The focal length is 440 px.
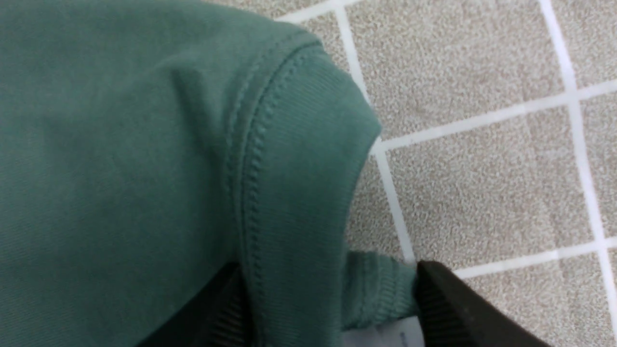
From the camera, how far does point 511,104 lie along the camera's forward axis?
0.350ft

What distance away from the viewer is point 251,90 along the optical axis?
93mm

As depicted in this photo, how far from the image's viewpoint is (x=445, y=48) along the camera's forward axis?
0.107 m

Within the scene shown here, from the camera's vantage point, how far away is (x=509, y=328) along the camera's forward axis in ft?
0.267

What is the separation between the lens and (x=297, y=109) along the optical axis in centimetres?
9.2

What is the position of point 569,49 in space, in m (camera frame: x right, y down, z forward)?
(0.059, -0.031, 0.103)

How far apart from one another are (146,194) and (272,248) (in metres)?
0.041

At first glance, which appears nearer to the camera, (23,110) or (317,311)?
(317,311)

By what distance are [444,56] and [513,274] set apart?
0.192 feet

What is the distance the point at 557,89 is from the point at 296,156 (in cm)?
6.5

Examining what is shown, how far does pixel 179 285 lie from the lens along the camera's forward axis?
118mm

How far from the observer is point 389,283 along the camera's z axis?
0.347 ft

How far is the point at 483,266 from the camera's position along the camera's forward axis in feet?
0.376

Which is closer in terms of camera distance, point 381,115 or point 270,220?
point 270,220

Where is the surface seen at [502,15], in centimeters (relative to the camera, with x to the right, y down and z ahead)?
(4.4, -3.9, 10.4)

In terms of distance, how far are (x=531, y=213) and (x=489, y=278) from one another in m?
0.020

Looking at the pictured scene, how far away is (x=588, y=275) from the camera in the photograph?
0.111 m

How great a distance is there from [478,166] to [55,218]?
112 millimetres

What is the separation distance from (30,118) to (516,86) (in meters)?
0.125

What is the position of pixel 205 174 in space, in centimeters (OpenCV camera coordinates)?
(-2.8, -0.2, 10.9)
